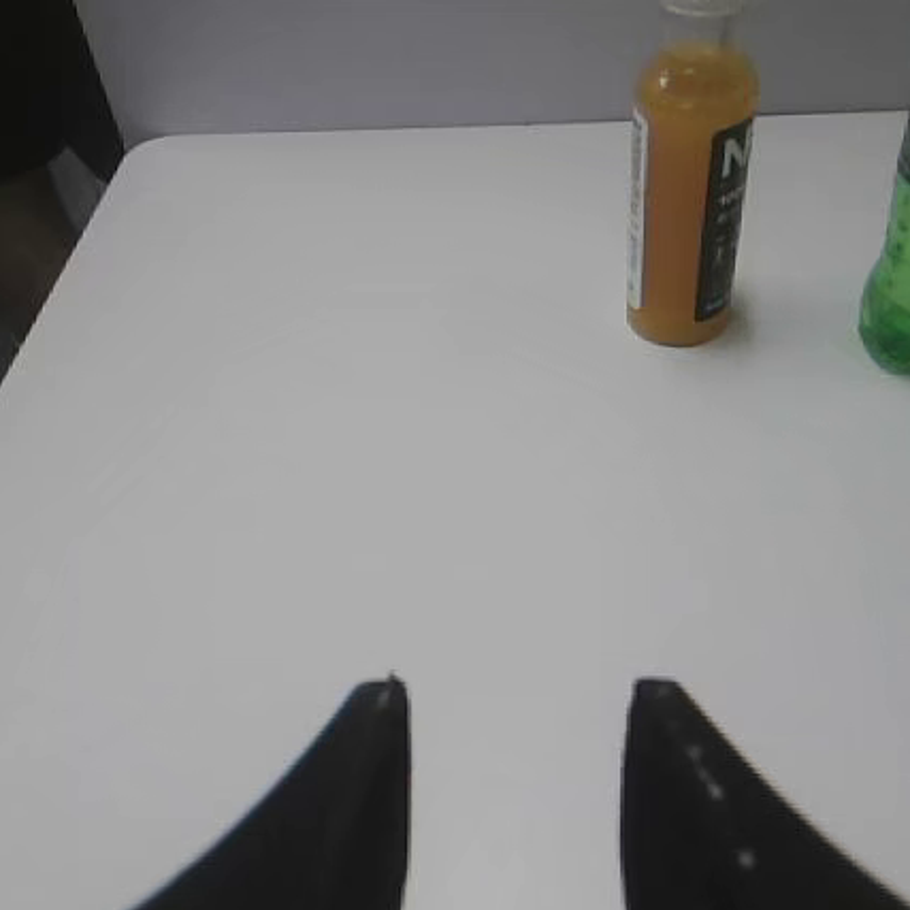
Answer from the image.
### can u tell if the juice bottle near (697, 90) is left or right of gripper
right

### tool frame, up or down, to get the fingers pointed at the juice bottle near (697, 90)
up

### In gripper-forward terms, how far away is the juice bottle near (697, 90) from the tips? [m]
0.343

